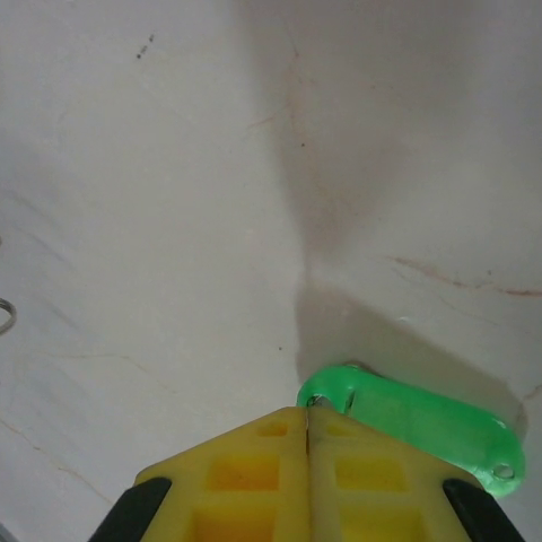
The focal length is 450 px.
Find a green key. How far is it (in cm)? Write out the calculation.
Location: (422, 429)
Opposite edges: (315, 372), (525, 468)
Apparent size = sqrt((525 - 315)**2 + (468 - 372)**2) = 231 px
Actual size ~ 4.7 cm
Distance from the camera = focal length * actual size / apparent size = 450 * 4.7 / 231 = 9.2 cm
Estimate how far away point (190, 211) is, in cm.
10.8
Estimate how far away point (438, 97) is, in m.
0.078
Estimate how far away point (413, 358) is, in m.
0.093
